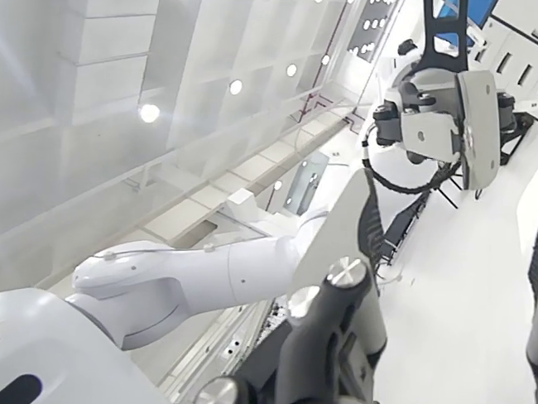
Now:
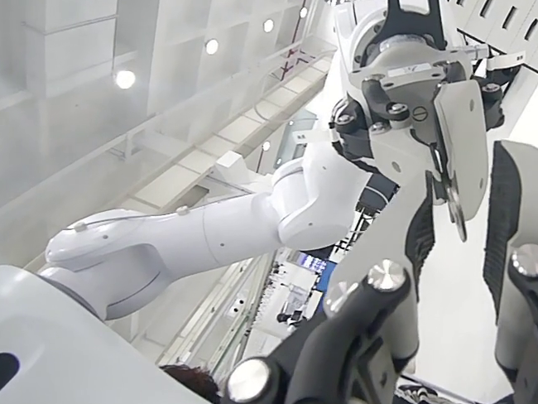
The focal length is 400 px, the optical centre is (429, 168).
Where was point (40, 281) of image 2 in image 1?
[67, 306]
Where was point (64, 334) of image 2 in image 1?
[80, 360]
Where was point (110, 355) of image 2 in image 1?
[122, 384]
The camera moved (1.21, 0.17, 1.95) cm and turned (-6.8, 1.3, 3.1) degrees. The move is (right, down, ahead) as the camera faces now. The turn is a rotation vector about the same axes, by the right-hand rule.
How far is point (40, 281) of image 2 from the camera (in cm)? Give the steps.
In image 1: (67, 306)
Lens distortion: too large to triangulate
Depth by eye ~ 39.7 cm
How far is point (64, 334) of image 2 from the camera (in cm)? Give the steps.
In image 1: (80, 360)
Lens distortion: too large to triangulate
Depth by eye ~ 36.9 cm
